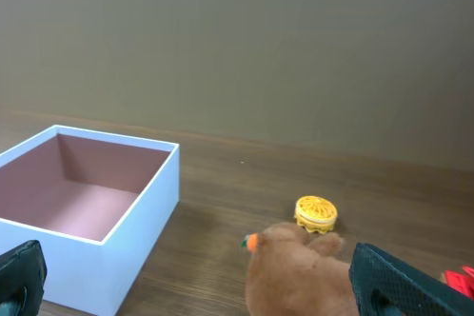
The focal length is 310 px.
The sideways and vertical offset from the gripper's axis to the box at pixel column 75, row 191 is 185 mm left and 180 mm down.
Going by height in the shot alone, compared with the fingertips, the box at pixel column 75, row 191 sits higher.
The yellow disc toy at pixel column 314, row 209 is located 337 mm from the end effector's fingertips.
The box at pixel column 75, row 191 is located 401 mm from the end effector's fingertips.
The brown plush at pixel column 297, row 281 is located 171 mm from the end effector's fingertips.
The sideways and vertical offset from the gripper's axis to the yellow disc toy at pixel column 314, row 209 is 144 mm right and 170 mm down.
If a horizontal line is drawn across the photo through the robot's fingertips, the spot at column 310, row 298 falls below it.
